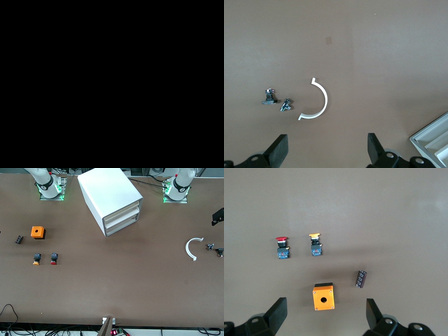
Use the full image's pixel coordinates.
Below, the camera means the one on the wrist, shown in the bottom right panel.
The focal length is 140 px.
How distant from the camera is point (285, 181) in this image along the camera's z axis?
1.521ft

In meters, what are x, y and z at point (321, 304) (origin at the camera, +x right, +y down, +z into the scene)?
(-0.057, 0.187, 0.488)

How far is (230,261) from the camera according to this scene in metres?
0.511

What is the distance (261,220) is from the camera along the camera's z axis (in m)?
0.486

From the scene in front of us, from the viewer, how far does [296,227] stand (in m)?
0.494

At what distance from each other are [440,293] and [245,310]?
2.674 ft

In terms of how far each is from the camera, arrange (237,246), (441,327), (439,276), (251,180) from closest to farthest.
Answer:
1. (251,180)
2. (237,246)
3. (439,276)
4. (441,327)

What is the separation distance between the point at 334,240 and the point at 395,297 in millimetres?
346

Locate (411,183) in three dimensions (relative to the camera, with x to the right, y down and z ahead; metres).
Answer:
(0.266, -0.247, 0.477)

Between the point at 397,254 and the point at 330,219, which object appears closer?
the point at 330,219

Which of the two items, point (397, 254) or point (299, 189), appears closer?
point (299, 189)

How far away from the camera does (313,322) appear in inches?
22.52

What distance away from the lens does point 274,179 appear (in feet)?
1.513

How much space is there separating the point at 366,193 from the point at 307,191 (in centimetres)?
20.9

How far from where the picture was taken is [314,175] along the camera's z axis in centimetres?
46.3

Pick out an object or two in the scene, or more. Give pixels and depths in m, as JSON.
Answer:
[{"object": "orange box", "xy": [324, 305], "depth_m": 0.489}]

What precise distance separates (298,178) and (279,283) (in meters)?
0.395

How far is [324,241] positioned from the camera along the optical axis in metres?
0.507
